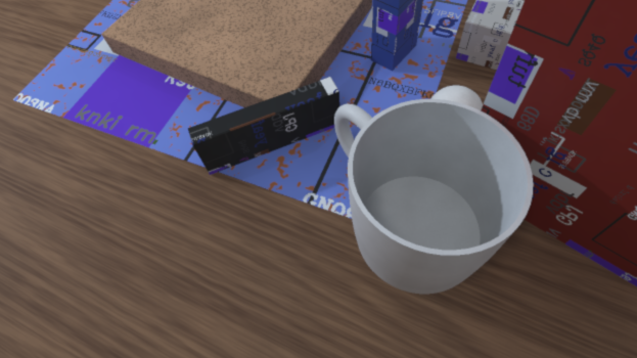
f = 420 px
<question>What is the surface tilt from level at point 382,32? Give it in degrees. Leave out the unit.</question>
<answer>90</answer>
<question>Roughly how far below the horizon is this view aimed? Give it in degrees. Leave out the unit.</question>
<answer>61</answer>
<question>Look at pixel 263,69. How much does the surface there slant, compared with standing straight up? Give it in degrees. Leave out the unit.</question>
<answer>90</answer>
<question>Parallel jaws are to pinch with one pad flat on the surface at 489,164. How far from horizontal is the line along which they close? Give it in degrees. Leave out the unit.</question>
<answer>2</answer>
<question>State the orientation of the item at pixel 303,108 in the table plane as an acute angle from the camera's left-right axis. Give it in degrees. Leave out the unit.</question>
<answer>22</answer>
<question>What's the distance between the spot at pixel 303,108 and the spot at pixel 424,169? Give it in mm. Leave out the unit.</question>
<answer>95</answer>
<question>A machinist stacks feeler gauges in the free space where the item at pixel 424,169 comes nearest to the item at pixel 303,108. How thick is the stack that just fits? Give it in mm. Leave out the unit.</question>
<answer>25</answer>
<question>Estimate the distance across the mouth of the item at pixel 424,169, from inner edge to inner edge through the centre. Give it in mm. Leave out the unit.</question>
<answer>85</answer>
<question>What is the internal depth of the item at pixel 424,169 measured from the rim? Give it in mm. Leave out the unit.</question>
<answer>78</answer>
